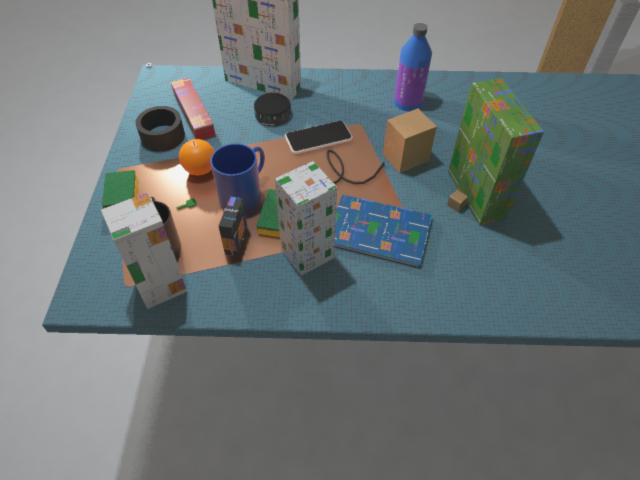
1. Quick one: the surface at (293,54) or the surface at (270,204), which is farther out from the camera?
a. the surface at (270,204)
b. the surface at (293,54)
b
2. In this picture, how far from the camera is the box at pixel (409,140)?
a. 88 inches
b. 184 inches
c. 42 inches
c
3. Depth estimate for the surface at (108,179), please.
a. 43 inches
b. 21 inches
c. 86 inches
a
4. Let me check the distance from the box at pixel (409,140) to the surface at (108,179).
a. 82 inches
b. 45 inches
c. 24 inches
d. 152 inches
c
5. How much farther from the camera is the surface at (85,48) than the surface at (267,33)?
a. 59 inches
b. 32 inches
a
